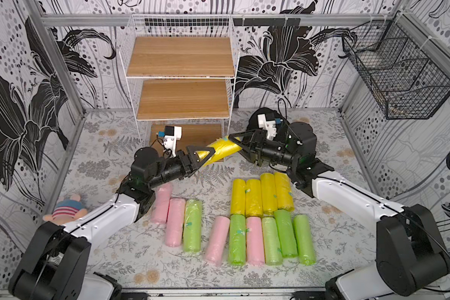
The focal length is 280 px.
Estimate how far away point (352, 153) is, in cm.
109.2
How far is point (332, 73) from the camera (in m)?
1.147
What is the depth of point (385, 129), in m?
1.015
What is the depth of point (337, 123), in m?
1.193
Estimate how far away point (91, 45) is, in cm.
102.5
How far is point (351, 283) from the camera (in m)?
0.608
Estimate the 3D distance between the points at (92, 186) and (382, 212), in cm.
87.5
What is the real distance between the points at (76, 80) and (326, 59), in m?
1.009
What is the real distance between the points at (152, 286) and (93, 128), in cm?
67.8
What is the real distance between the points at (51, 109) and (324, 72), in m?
1.091
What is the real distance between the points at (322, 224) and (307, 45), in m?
0.646
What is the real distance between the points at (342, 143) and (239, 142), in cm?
59.6
